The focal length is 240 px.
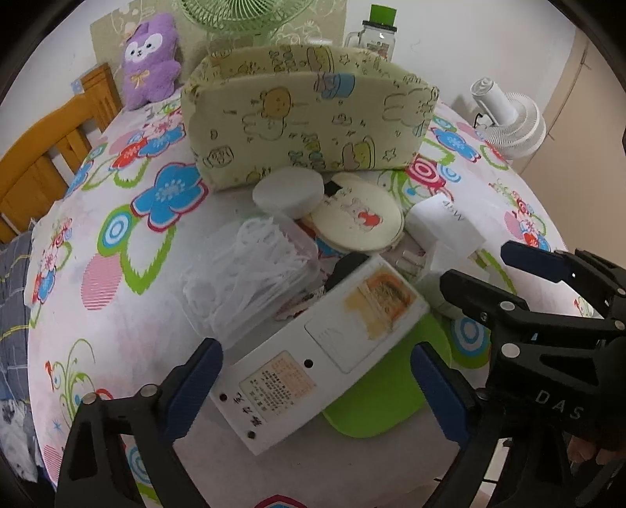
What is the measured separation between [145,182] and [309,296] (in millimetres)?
215

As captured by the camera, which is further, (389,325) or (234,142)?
(234,142)

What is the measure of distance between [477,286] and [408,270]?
7.0 cm

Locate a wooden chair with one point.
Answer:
[51,144]

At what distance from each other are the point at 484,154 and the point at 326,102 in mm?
302

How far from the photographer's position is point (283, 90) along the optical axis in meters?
0.118

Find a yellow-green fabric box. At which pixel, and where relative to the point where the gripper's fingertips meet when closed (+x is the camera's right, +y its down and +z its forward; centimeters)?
(308,117), offset (-0.5, -14.3, 1.1)

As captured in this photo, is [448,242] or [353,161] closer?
[448,242]

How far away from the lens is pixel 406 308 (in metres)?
0.122

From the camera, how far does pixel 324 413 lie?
0.116 meters

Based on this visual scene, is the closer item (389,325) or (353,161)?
(389,325)

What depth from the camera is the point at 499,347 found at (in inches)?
2.47

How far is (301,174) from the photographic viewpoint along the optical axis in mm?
172

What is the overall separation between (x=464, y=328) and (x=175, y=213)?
25.1 centimetres

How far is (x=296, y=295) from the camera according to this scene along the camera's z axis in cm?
15.3

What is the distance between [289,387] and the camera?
10.2cm

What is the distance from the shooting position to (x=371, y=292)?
0.409 ft

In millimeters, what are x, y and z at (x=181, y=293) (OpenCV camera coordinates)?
(-90, 13, 144)

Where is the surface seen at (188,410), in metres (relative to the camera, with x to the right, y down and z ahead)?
(-0.048, 0.051, 0.070)
